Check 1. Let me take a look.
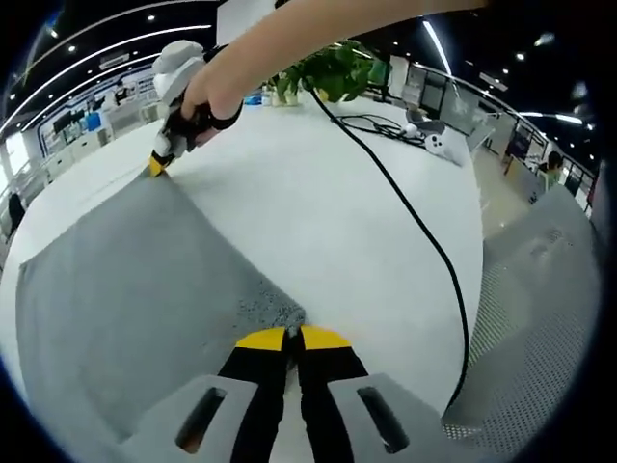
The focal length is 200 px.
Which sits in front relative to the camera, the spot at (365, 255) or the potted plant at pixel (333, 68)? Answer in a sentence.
Looking at the spot at (365, 255) and the potted plant at pixel (333, 68), the camera sits closer to the spot at (365, 255).
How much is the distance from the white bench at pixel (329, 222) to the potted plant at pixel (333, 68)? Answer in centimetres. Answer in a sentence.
From the white bench at pixel (329, 222) to the potted plant at pixel (333, 68) it is 56.1 centimeters.
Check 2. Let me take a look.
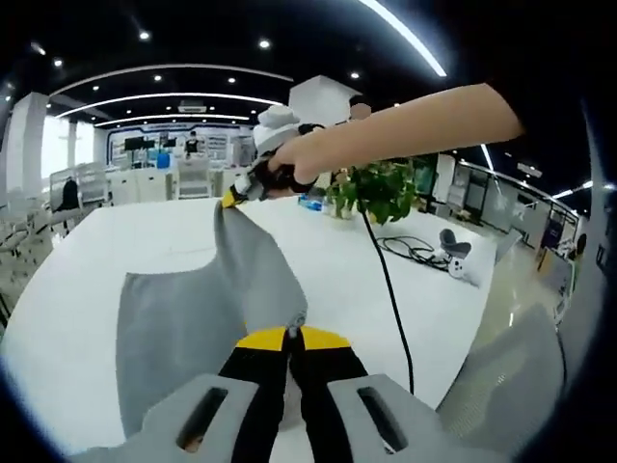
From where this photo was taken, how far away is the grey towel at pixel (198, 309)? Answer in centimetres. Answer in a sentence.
The estimated depth of the grey towel at pixel (198, 309) from the camera is 30.2 centimeters.
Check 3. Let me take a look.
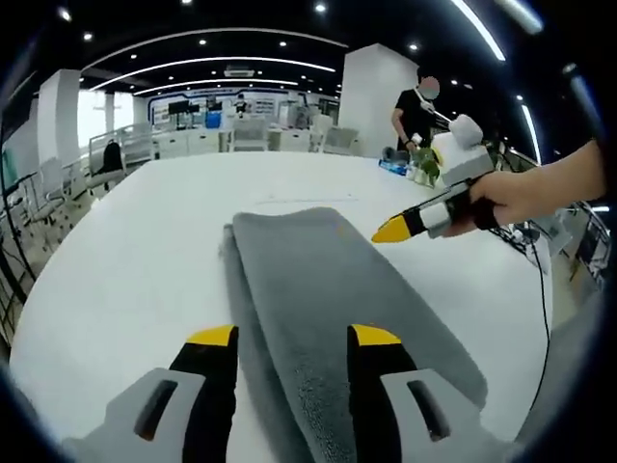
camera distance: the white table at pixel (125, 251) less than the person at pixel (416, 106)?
Yes.
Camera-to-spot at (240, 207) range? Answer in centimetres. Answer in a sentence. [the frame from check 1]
Relative to the camera, the spot at (240, 207) sits at a depth of 22.0 centimeters.
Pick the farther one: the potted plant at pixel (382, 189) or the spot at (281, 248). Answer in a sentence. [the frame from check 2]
Depth comparison of the potted plant at pixel (382, 189) and the spot at (281, 248): the farther is the potted plant at pixel (382, 189).
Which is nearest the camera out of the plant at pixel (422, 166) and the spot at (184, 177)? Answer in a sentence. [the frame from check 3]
Weighing the plant at pixel (422, 166) against the spot at (184, 177) for camera distance, the nearer is the spot at (184, 177).
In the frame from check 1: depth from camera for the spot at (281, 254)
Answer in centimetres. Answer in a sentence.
From where the picture was taken, the spot at (281, 254) is about 17.8 centimeters away.
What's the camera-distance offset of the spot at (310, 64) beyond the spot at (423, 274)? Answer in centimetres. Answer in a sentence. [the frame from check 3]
The spot at (310, 64) is farther from the camera than the spot at (423, 274) by 358.9 centimeters.
